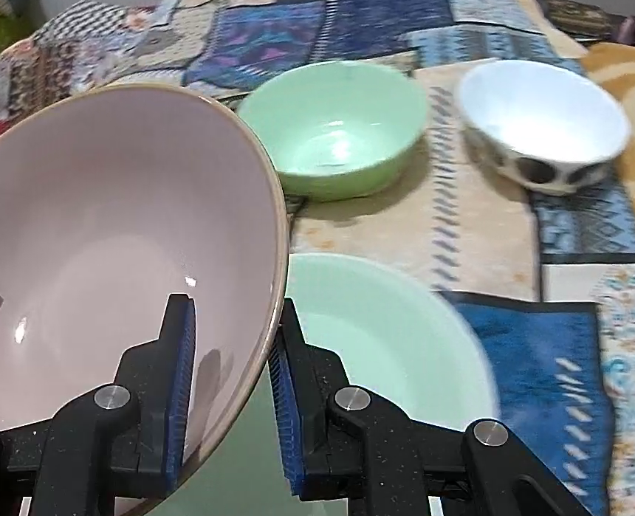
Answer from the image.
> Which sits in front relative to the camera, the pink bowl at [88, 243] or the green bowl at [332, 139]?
The pink bowl.
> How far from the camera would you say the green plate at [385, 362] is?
23.3 cm.
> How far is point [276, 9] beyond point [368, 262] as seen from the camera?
44.0 cm.
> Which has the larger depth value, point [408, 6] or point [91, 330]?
Point [408, 6].
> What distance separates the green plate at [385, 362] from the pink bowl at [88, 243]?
15.5 cm.
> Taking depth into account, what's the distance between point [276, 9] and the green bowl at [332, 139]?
46.6 cm.
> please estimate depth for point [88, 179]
16.5 cm.
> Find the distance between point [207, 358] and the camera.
14.0 cm.
